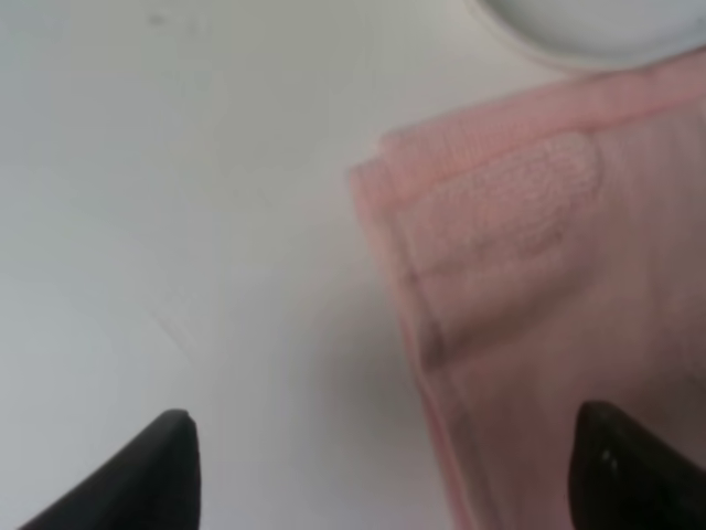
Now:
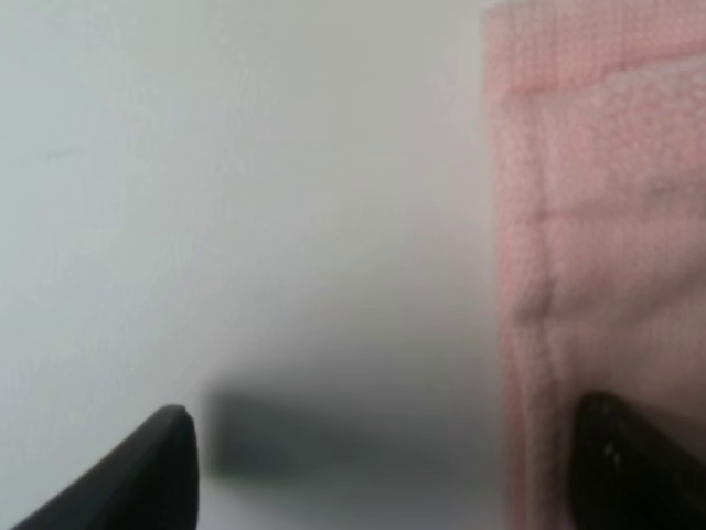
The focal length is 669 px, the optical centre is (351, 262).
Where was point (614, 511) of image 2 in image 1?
on the gripper
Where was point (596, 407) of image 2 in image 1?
on the gripper
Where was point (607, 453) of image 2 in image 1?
on the gripper
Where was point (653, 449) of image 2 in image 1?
on the gripper
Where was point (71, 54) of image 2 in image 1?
out of view
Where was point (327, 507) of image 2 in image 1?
out of view
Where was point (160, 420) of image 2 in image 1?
on the gripper
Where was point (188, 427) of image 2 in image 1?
on the gripper
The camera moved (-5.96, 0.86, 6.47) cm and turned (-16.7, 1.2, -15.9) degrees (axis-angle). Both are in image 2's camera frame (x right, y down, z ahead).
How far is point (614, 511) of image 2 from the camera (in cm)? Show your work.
Match in image 1: it moves with the camera, so can't triangulate
Depth by eye ≈ 9.4 cm
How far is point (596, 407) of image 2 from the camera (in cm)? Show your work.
Match in image 1: it moves with the camera, so can't triangulate
Depth by eye ≈ 10.1 cm
